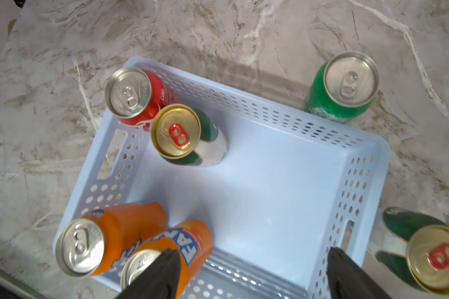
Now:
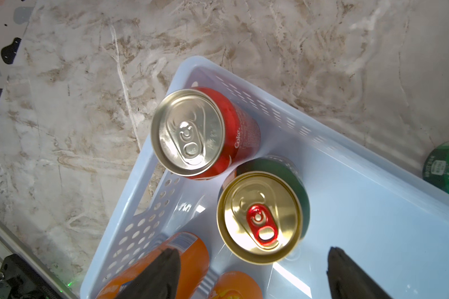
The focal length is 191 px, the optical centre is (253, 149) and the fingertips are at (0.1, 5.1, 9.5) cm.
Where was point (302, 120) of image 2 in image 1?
[214, 86]
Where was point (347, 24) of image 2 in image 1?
[242, 35]
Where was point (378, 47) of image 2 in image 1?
[263, 46]
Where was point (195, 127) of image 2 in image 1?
[133, 88]
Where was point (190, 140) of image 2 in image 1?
[130, 96]
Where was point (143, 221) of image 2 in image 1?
[106, 187]
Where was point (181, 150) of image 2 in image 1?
[126, 104]
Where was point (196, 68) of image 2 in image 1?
[136, 64]
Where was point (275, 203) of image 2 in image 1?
[184, 121]
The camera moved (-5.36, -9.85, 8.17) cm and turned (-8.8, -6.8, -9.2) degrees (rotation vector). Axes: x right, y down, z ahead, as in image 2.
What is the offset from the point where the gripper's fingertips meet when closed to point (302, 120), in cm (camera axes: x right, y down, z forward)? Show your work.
Same point in image 1: (214, 86)
Lens distortion: small, but non-square pixels can throw off triangulation
Depth by eye ≈ 14.4 cm
Right of the camera ≈ 3.7 cm
Down from the camera ≈ -2.0 cm
Offset = (right, down, depth) − fingertips = (3.7, -2.0, 14.4) − (0.1, 5.1, 9.5) = (3.6, -7.1, 4.9) cm
Would the fingertips close on that exact spot? no
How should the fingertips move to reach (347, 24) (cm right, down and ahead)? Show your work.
Same point in image 1: (242, 35)
Lens distortion: small
With the camera's turn undone = (242, 35) rotated by (8.8, 6.8, 9.2) degrees = (288, -8)
Parallax in x = 288 − 347 = -59 px
Pixels from centre = 288 − 253 = 35 px
Depth = (focal length × move right − pixels from centre × move ahead) / parallax = (191 × (-5.36) − 35 × 8.17) / (-59) = (-1023.76 − 285.95) / (-59) = -1309.71 / (-59) = 22.2 cm
Right of the camera ≈ 10.9 cm
Down from the camera ≈ -13.6 cm
Offset = (right, down, depth) − fingertips = (10.9, -13.6, 22.2) − (0.1, 5.1, 9.5) = (10.8, -18.7, 12.7) cm
Would the fingertips close on that exact spot? no
